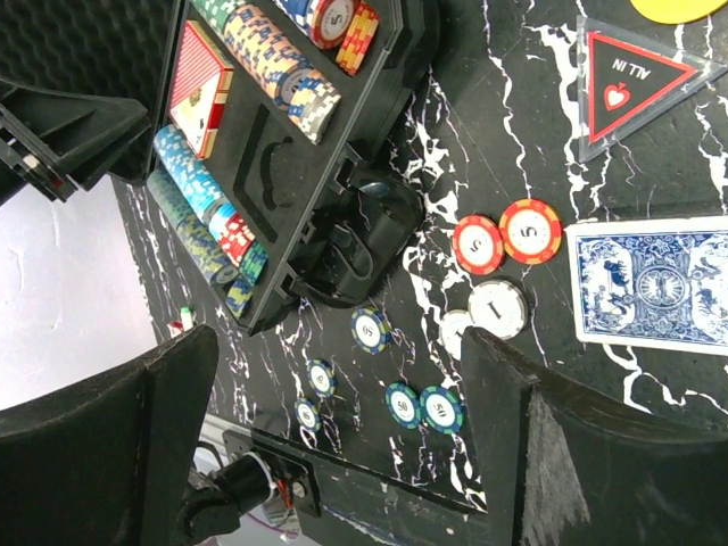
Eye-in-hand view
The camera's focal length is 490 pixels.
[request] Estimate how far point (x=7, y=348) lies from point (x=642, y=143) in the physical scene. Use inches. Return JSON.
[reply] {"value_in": 31.6}
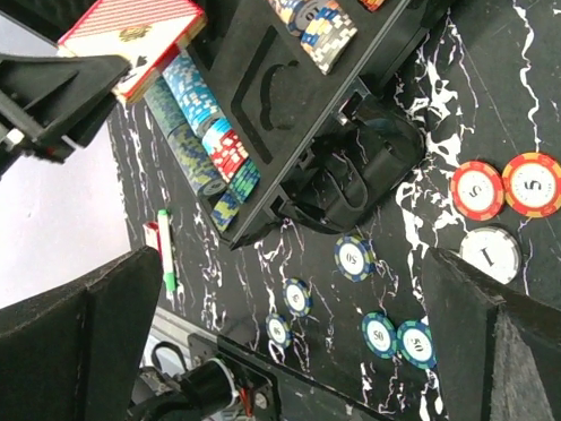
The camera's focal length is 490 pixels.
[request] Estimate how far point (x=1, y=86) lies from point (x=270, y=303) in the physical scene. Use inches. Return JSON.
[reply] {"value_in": 12.7}
